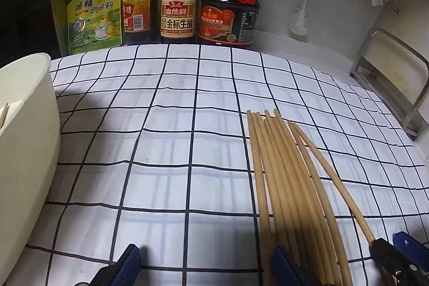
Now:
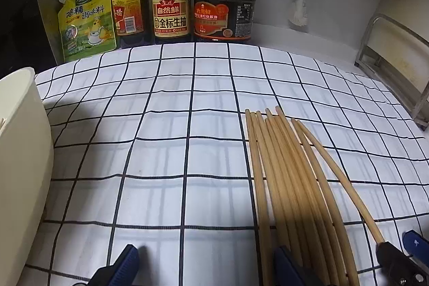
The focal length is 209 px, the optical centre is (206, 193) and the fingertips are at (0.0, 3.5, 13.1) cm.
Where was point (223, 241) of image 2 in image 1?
[224, 225]
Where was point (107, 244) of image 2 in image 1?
[113, 225]
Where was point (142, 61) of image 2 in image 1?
[148, 59]
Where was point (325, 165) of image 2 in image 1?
[319, 164]
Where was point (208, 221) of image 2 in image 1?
[211, 207]
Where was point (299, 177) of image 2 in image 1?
[295, 173]
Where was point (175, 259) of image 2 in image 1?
[179, 241]
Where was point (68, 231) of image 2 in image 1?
[73, 212]
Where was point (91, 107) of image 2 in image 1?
[97, 97]
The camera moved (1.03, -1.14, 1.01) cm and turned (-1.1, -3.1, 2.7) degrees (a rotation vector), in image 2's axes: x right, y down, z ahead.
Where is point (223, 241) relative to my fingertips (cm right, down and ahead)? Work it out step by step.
In image 1: (224, 225)
Lens distortion: small
Without the rotation = (224, 225) rotated by (1.1, 3.1, -2.7) degrees = (237, 220)
Parallax in y = 220 - 241 = -21 px
Pixels from centre = 220 - 193 = 27 px
Depth = (focal length * move down - pixels from centre * move ahead) / parallax = (209 * (-1.14) - 27 * 1.01) / (-21) = (-238.26 - 27.27) / (-21) = -265.53 / (-21) = 12.6 cm
Right of the camera = (x - centre x) * depth / focal length = (223 - 206) * 12.6 / 209 = 1.0 cm
Down from the camera = (y - centre y) * depth / focal length = (241 - 193) * 12.6 / 209 = 2.9 cm
From the fingertips = (right, down, depth) - fingertips = (1.0, 2.9, 12.6) - (0.0, 3.5, 13.1) = (1.0, -0.6, -0.5) cm
If I closed now, would that point be between the fingertips? yes
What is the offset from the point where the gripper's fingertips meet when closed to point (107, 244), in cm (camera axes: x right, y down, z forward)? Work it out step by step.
In image 1: (113, 225)
Lens distortion: too large to triangulate
Depth: about 12.3 cm
Right of the camera: about -6.5 cm
Down from the camera: about 3.3 cm
From the fingertips = (right, down, depth) - fingertips = (-6.5, 3.3, 12.3) - (0.0, 3.5, 13.1) = (-6.5, -0.2, -0.8) cm
If I closed now, would that point be between the fingertips? no
